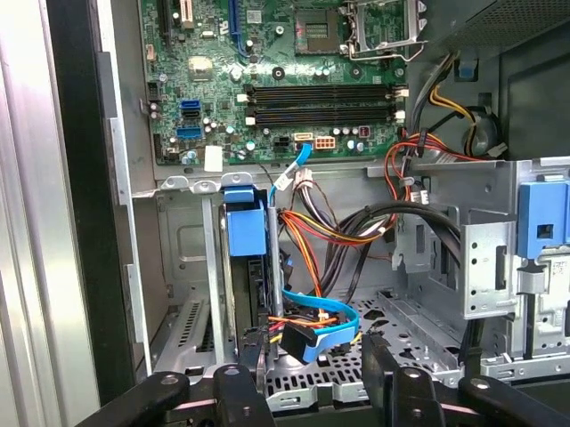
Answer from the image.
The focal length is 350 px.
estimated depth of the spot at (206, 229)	8.0 inches
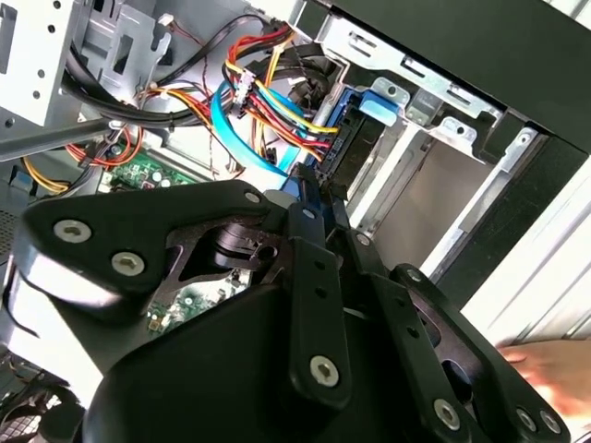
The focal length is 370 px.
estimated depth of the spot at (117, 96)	10.5 inches
